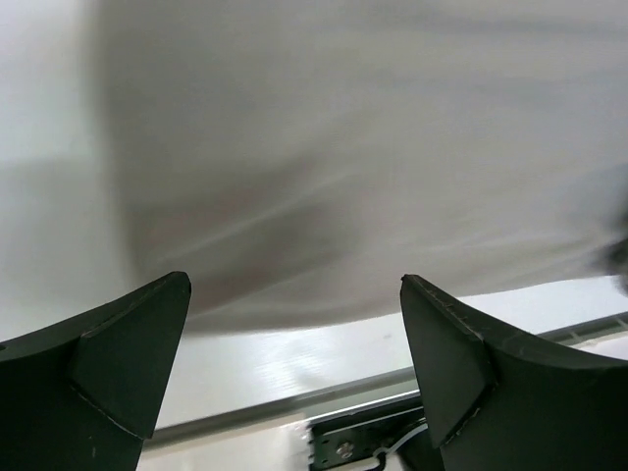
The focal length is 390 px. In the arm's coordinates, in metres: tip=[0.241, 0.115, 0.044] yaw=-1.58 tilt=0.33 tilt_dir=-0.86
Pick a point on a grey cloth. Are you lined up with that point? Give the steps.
Grey cloth: at (315, 151)
Spot straight below the gripper: (274, 226)
Offset right in the picture ≈ 0.019 m
Offset up in the picture ≈ 0.035 m
Picture right, in the arm's axes = (cos(yaw), sin(yaw)) = (cos(-1.58), sin(-1.58)) = (-0.009, -1.000)
Picture up, in the arm's axes = (-sin(yaw), cos(yaw)) = (1.000, -0.009)
Move = offset right · picture right + offset up · picture up = 0.019 · (-0.009, -1.000) + 0.035 · (1.000, -0.009) = (0.035, -0.019) m
Goal = tip + move = (0.241, 0.115) + (0.035, -0.019) = (0.276, 0.096) m
Length of the move = √(0.035² + (-0.019)²) = 0.040 m
Lined up (within 0.02 m)? 0.040 ≥ 0.02, so no
